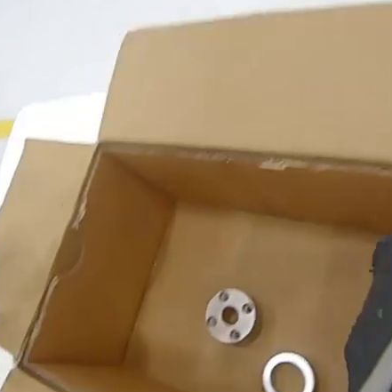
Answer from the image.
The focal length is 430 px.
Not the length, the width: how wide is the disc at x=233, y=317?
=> It's about 56 millimetres across.
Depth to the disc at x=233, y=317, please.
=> 460 millimetres.
